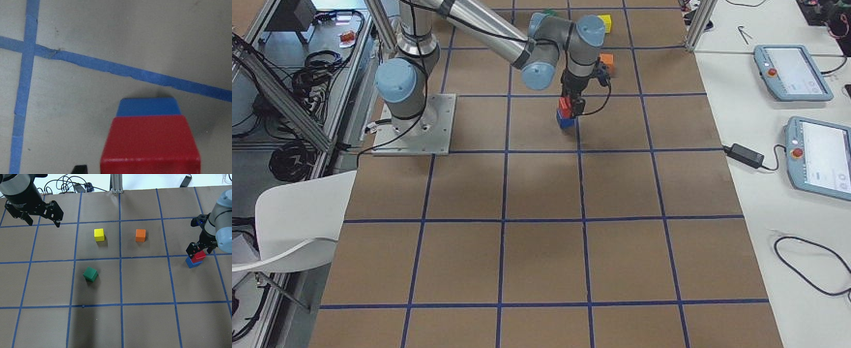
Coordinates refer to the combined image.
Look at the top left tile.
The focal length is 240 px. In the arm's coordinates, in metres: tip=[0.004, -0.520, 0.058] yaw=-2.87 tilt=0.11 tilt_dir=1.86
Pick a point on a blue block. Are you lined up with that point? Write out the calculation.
Blue block: pixel (149, 106)
Where the gripper would land: (154, 131)
Gap right in the image ≈ -0.005 m
Gap up in the image ≈ 0.031 m
Image right, in the arm's axes = (cos(yaw), sin(yaw)) = (cos(-2.87), sin(-2.87)) = (-0.963, -0.268)
Image up, in the arm's axes = (-sin(yaw), cos(yaw)) = (0.268, -0.963)
Move = gap right × image right + gap up × image up = -0.005 × (-0.963, -0.268) + 0.031 × (0.268, -0.963) = (0.013, -0.029) m
New position = tip + move = (0.004, -0.520) + (0.013, -0.029) = (0.017, -0.549) m
Length of the move = √(0.013² + (-0.029)²) = 0.032 m
Lined up (within 0.02 m)? 0.032 ≥ 0.02, so no
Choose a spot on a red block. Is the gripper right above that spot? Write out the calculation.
Red block: pixel (151, 159)
Where the gripper would land: (154, 131)
Gap right in the image ≈ -0.006 m
Gap up in the image ≈ 0.029 m (measured in the arm's xy plane; from this camera angle, the point appears below the landing spot)
Image right, in the arm's axes = (cos(yaw), sin(yaw)) = (cos(-2.87), sin(-2.87)) = (-0.963, -0.268)
Image up, in the arm's axes = (-sin(yaw), cos(yaw)) = (0.268, -0.963)
Move = gap right × image right + gap up × image up = -0.006 × (-0.963, -0.268) + 0.029 × (0.268, -0.963) = (0.014, -0.026) m
New position = tip + move = (0.004, -0.520) + (0.014, -0.026) = (0.018, -0.546) m
Length of the move = √(0.014² + (-0.026)²) = 0.030 m
Lined up (within 0.02 m)? 0.030 ≥ 0.02, so no
